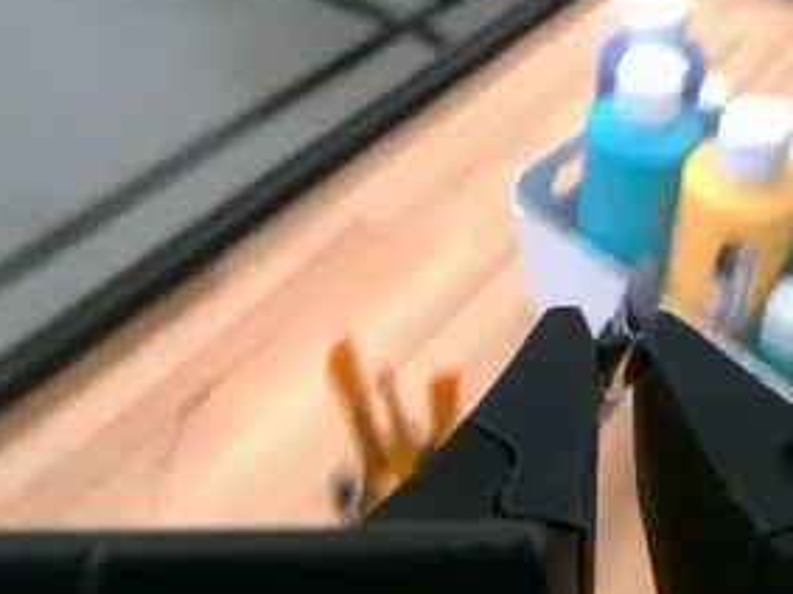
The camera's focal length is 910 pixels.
Q1. How wide do my fingers need to spread to hold the bottle cap near [757, 124]?
A1. Looks like 0.026m.

